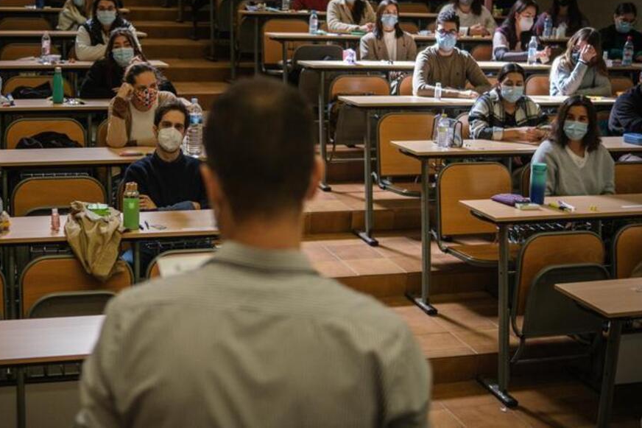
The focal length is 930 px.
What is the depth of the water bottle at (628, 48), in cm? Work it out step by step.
Edge pixels: (629, 36), (626, 65)
Physical size ≈ 27.0 cm
Size in the image = √((629 − 626)² + (65 − 36)²) = 29 px
Distance from the camera = focal length × physical size / size in the image = 930 × 27.0 / 29 = 865.9 cm
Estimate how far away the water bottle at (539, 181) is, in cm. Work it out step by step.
Edge pixels: (539, 162), (537, 204)
Physical size ≈ 21.6 cm
Size in the image = √((539 − 537)² + (204 − 162)²) = 42 px
Distance from the camera = focal length × physical size / size in the image = 930 × 21.6 / 42 = 478.3 cm
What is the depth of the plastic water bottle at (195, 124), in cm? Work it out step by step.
Edge pixels: (195, 97), (194, 156)
Physical size ≈ 35.1 cm
Size in the image = √((195 − 194)² + (156 − 97)²) = 59 px
Distance from the camera = focal length × physical size / size in the image = 930 × 35.1 / 59 = 553.3 cm
